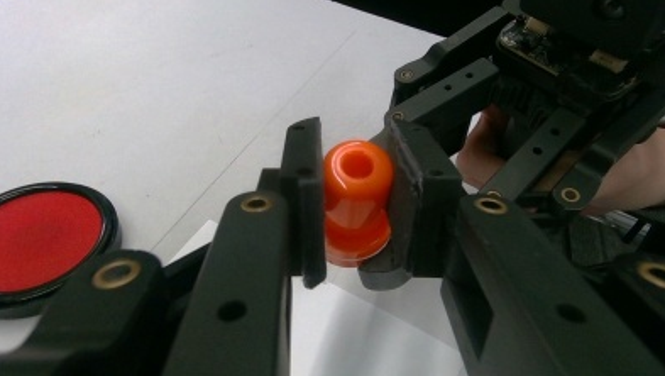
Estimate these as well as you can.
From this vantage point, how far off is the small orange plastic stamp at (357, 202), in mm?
97 mm
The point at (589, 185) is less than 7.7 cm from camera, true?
no
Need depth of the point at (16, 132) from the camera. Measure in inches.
8.8 in
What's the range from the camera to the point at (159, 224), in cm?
19.8 cm
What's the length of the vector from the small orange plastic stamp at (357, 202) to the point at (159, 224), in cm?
14.4 cm
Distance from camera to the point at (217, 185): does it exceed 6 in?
yes
